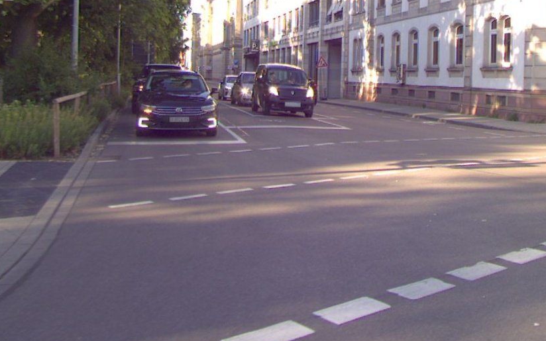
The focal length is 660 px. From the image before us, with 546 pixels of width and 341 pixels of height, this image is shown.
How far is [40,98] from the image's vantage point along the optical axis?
1483 centimetres

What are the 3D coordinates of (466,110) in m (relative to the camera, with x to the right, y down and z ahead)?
(8.31, -2.44, 27.56)

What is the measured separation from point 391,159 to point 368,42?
98.7ft

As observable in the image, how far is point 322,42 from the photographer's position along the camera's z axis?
167 ft

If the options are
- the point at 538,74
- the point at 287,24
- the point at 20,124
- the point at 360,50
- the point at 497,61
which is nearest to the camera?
the point at 20,124

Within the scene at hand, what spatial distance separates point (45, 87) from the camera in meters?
14.8

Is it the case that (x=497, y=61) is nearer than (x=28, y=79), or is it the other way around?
(x=28, y=79)

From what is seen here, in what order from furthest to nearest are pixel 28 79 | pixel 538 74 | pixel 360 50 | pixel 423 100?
pixel 360 50
pixel 423 100
pixel 538 74
pixel 28 79

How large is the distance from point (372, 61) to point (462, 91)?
12090 millimetres

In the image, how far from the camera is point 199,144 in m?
13.2

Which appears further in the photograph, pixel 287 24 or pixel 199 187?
pixel 287 24

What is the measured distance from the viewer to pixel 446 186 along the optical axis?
867cm

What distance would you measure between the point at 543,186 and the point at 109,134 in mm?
9519

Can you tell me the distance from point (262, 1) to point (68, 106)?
6708cm

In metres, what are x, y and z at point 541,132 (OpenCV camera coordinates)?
(7.94, -1.05, 18.97)

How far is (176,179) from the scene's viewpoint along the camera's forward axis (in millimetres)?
9280

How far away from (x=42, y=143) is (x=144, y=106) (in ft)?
11.9

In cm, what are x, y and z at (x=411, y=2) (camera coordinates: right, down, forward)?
(740, -853, 3384)

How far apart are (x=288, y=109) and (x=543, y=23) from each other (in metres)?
9.44

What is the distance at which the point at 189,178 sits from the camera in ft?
30.2

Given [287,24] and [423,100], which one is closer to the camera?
[423,100]

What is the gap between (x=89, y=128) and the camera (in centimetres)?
1402

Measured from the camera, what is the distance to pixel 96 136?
1342 cm
